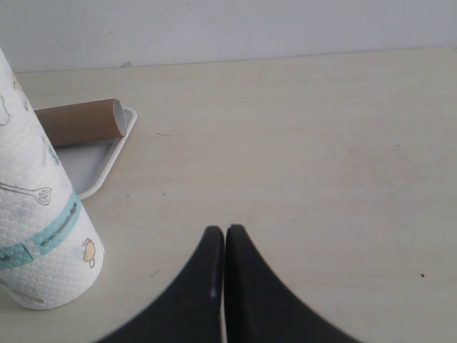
The tray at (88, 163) sits 13.8 inches from the gripper's fingertips.
The roll at (51, 246) sits 7.3 inches from the gripper's fingertips.
